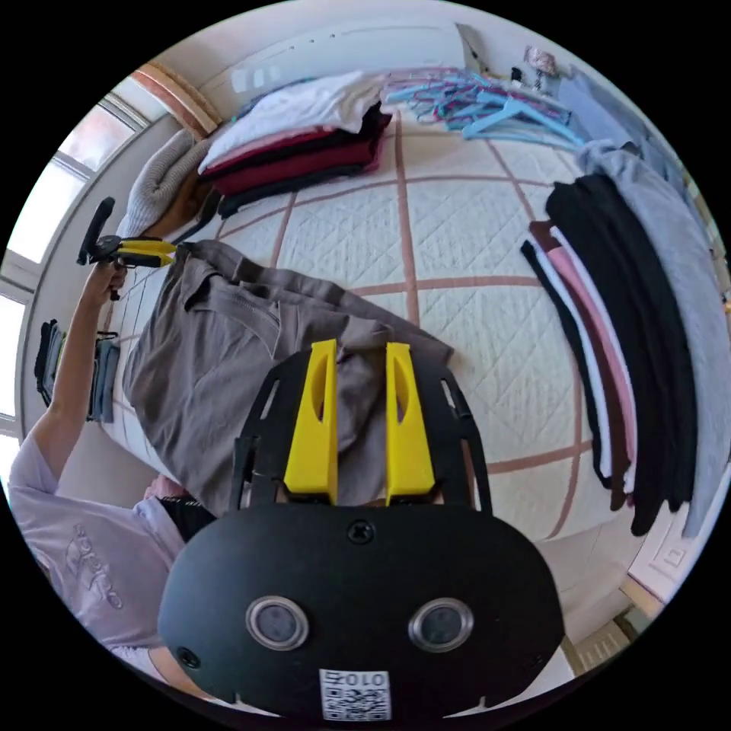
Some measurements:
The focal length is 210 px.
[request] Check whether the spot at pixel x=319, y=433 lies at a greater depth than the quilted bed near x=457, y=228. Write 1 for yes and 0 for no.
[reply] 0
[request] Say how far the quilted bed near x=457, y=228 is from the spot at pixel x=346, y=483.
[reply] The straight-line distance between the quilted bed near x=457, y=228 and the spot at pixel x=346, y=483 is 12.8 inches.
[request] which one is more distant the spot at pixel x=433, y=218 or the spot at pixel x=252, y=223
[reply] Comparing how far the spot at pixel x=433, y=218 and the spot at pixel x=252, y=223 are from the camera, the farther is the spot at pixel x=252, y=223.
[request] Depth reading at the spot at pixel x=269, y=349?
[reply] The distance from the camera to the spot at pixel x=269, y=349 comes out to 9.1 inches.
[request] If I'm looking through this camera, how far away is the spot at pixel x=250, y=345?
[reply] Measured from the camera, the spot at pixel x=250, y=345 is 9.5 inches away.
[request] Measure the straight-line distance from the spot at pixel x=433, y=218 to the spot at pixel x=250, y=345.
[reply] Going straight from the spot at pixel x=433, y=218 to the spot at pixel x=250, y=345 covers 11.2 inches.
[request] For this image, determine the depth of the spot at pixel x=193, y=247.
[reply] From where the picture was taken, the spot at pixel x=193, y=247 is about 12.7 inches away.
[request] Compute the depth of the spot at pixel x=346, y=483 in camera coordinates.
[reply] The estimated depth of the spot at pixel x=346, y=483 from the camera is 8.1 inches.
